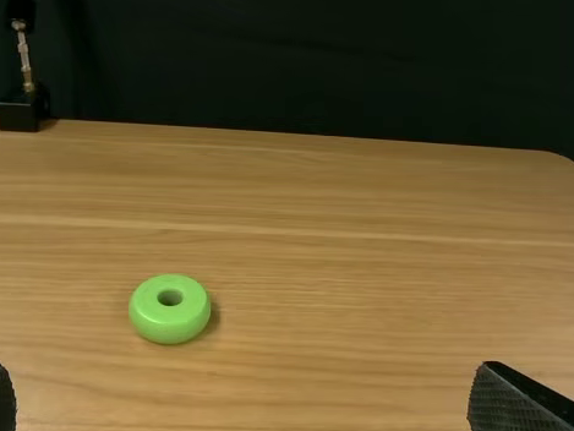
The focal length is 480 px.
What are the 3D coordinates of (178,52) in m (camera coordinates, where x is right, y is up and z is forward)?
(-0.152, 0.228, 0.649)

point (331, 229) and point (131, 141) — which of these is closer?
point (331, 229)

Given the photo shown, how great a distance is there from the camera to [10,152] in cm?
48.6

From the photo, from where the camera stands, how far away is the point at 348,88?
686mm

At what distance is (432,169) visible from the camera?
578 millimetres

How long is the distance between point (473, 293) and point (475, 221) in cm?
12.2

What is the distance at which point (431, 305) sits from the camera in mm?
368

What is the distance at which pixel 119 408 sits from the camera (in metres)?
0.254

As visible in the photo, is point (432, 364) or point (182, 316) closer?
point (182, 316)

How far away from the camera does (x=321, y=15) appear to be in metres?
0.635

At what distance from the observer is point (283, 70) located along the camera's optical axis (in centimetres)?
66.8

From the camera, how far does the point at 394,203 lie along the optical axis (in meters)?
0.495

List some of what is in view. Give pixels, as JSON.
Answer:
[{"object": "light green ring", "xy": [170, 307]}]

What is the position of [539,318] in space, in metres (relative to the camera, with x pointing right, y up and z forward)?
(0.187, -0.077, 0.371)

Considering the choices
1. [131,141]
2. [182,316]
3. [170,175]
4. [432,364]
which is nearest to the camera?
[182,316]

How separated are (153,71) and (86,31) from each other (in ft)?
0.344

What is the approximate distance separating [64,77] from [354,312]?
0.553 meters

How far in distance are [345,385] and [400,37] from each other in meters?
0.512
